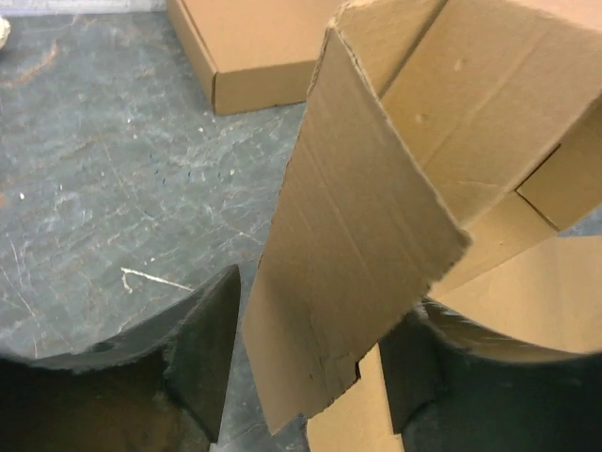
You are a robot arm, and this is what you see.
How far is the box at column 450, row 134 from the end of the gripper fingers, in millimetres? Answer in a sentence.
=> That's about 76 mm.
